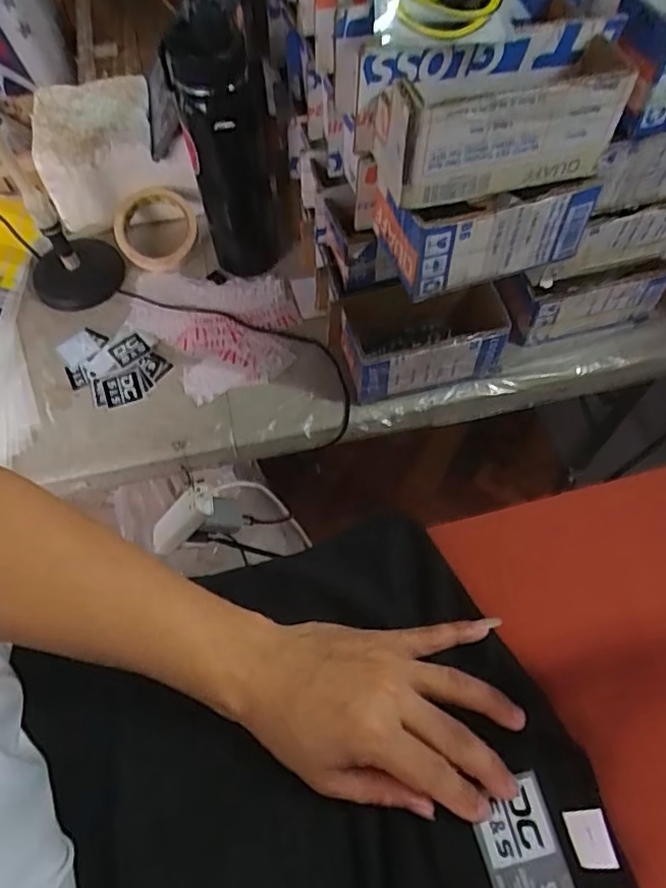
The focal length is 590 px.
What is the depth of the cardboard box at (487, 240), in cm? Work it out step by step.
Endpoints: (373, 223), (593, 212)
Actual span ≈ 17.3 cm
Span in the image = √((593 − 373)² + (223 − 212)²) = 220 px
Depth = focal length × actual span ÷ span in the image = 590 × 17.3 ÷ 220 = 46.4 cm
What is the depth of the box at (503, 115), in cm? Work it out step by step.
Endpoints: (373, 155), (629, 98)
Actual span ≈ 17.5 cm
Span in the image = √((629 − 373)² + (155 − 98)²) = 262 px
Depth = focal length × actual span ÷ span in the image = 590 × 17.5 ÷ 262 = 39.4 cm
